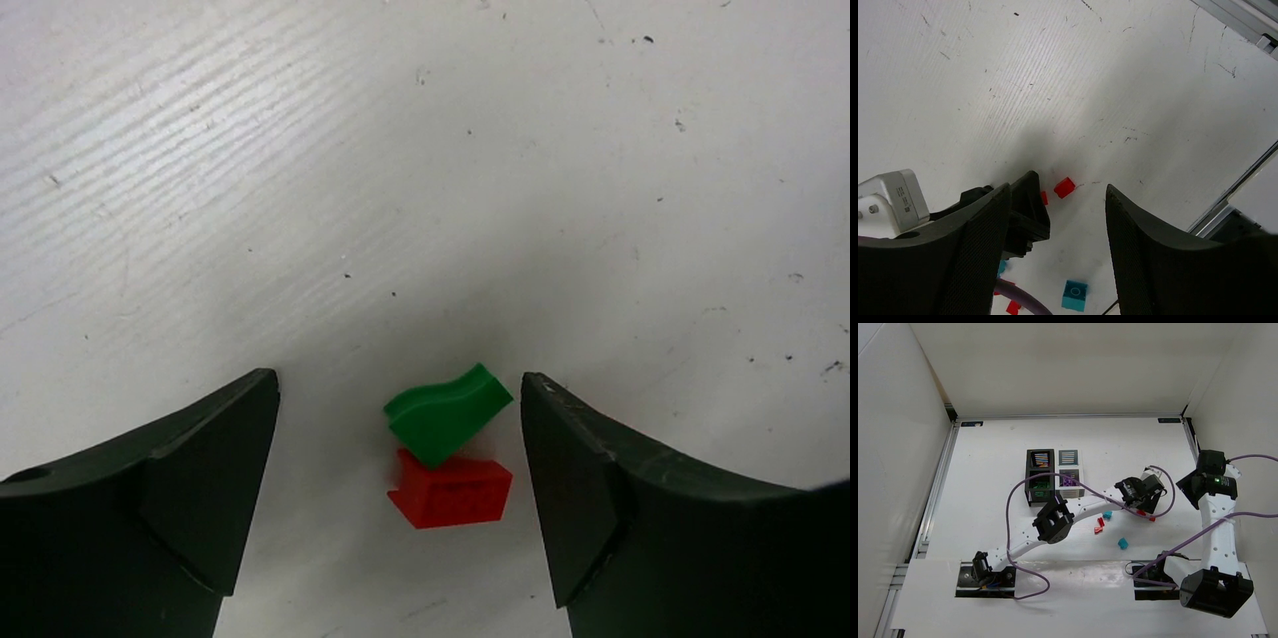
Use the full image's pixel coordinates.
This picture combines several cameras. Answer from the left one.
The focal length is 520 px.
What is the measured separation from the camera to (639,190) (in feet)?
0.52

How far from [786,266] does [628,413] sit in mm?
72

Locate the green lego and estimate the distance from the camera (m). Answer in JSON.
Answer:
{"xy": [449, 409], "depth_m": 0.147}

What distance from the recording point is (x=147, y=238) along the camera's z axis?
0.460 ft

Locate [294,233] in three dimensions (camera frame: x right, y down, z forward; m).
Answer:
(-0.034, -0.025, 0.146)

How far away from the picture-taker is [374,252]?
0.15 metres

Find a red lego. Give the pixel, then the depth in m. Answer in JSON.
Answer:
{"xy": [449, 492], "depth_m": 0.151}

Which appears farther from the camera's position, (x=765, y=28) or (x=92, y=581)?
(x=765, y=28)

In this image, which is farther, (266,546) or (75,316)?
(266,546)

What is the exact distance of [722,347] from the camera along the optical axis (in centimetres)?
17.3

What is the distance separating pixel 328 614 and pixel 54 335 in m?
0.12

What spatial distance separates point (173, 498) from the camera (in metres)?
0.09

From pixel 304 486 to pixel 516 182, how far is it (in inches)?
4.39

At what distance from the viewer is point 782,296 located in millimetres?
173

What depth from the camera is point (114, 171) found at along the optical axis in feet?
0.45

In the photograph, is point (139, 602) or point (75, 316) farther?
point (75, 316)

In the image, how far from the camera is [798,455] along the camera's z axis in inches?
7.32

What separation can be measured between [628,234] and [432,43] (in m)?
0.08

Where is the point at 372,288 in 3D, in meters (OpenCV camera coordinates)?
(-0.012, -0.011, 0.152)
